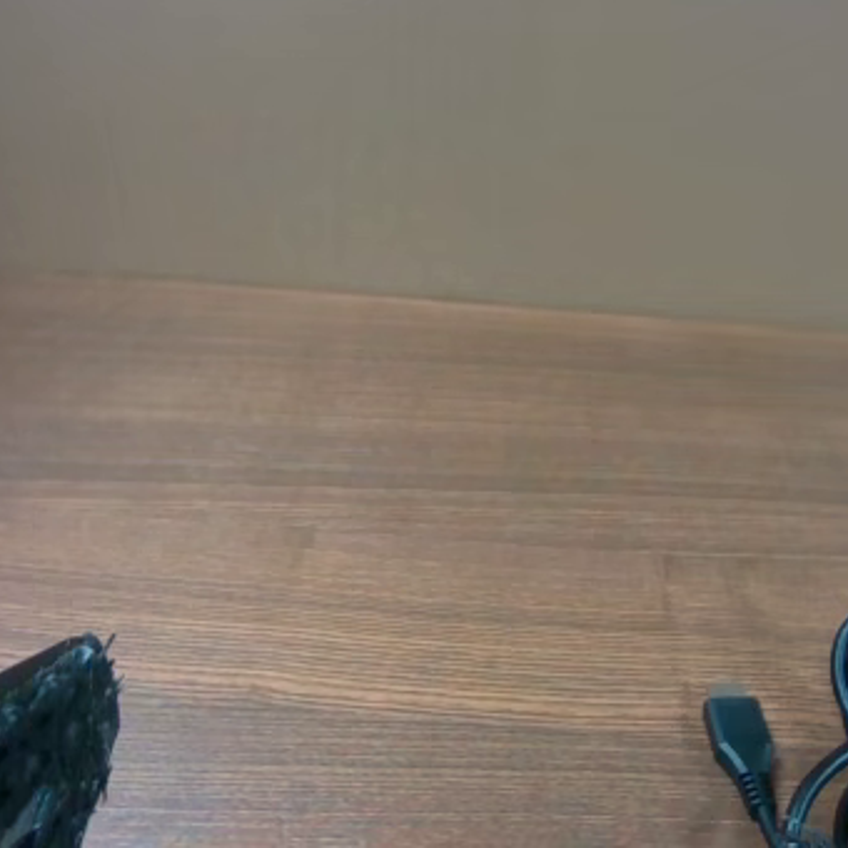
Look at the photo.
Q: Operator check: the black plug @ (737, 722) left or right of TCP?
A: right
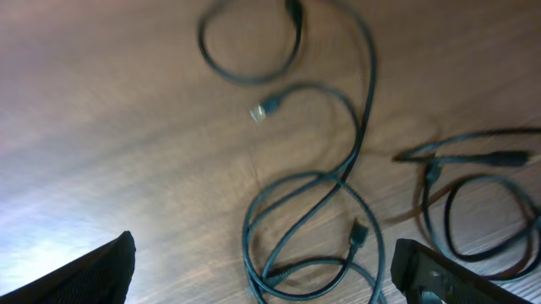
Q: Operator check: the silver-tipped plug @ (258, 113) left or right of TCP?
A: left
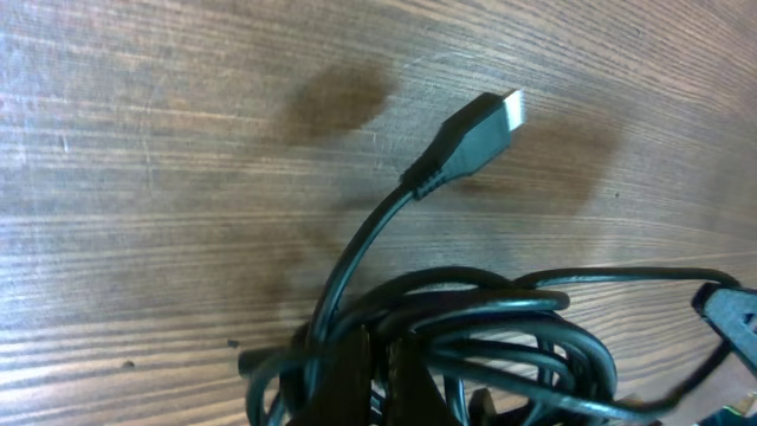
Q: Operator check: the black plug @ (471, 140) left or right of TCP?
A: right
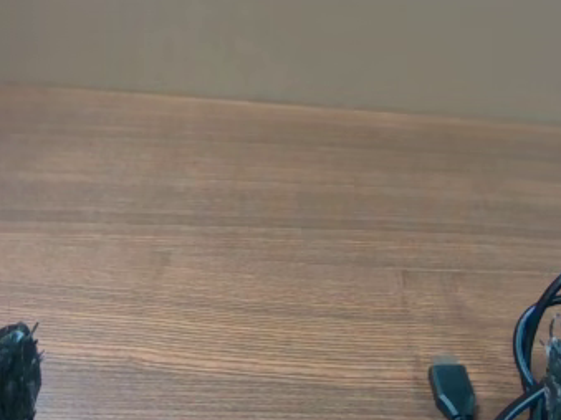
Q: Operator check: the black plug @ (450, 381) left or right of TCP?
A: right
